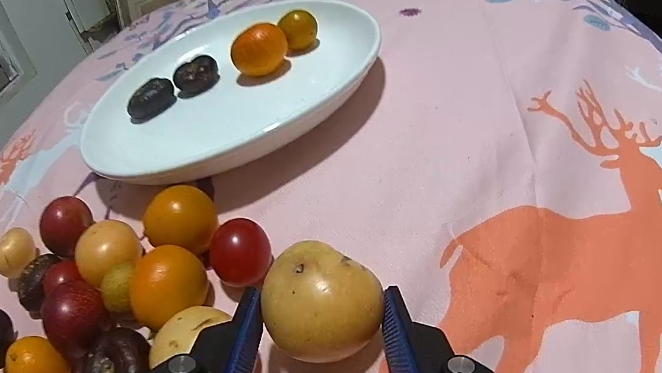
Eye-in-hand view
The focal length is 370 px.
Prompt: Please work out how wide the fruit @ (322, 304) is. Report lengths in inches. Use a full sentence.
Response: The width across the fruit @ (322, 304) works out to 1.5 in.

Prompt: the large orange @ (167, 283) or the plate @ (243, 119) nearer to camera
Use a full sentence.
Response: Weighing the large orange @ (167, 283) against the plate @ (243, 119) for camera distance, the nearer is the large orange.

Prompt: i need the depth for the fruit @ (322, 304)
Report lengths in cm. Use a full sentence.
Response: Along the camera's viewing axis, the fruit @ (322, 304) is 10.5 cm out.

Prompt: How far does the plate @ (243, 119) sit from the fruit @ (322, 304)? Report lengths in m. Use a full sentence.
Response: Measured point to point, the fruit @ (322, 304) and the plate @ (243, 119) are 0.182 m apart.

